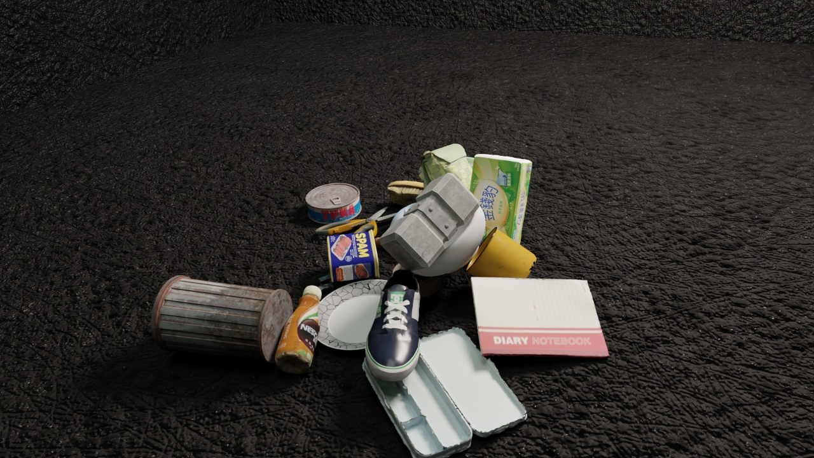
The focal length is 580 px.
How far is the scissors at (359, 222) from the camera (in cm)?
132.4
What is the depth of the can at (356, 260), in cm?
115.4
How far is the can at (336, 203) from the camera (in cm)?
140.6
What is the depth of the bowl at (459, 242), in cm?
109.7
